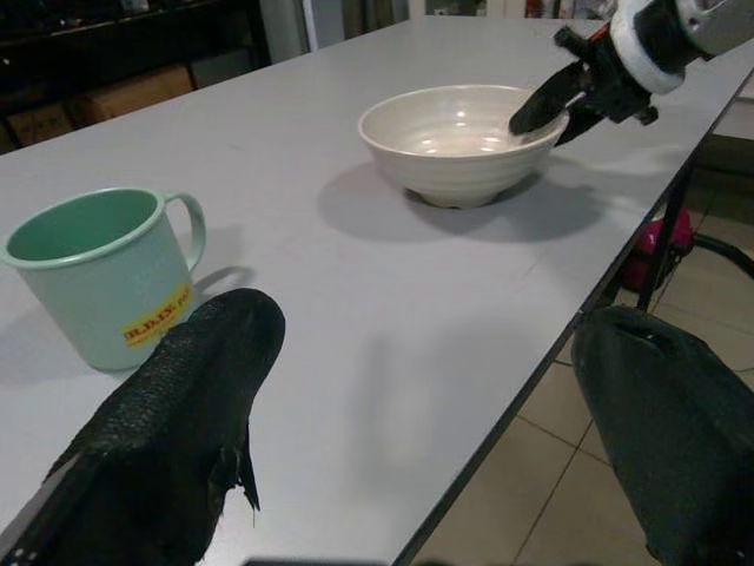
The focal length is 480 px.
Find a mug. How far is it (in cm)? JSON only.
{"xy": [98, 256], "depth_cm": 22.1}
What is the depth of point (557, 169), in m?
0.408
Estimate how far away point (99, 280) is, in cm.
22.8
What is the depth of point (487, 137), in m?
0.415
